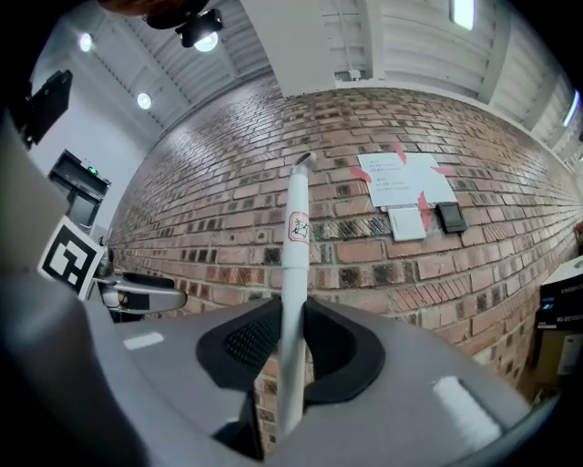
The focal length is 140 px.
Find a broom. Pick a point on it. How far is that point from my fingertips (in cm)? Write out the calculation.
Where the fingertips would meet: at (286, 296), depth ≈ 10.7 cm
Broom: at (293, 264), depth ≈ 10.9 cm
Forward = object depth - fingertip depth = 10.9 - 10.7 = 0.2 cm
Right of the fingertips ≈ 0.6 cm
Down from the fingertips ≈ -2.6 cm
Straight-line distance = sqrt(forward^2 + right^2 + down^2) = sqrt(0.2^2 + 0.6^2 + (-2.6)^2) = 2.7 cm
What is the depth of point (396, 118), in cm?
44.7
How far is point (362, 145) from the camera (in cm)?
43.1
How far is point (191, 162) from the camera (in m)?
0.793
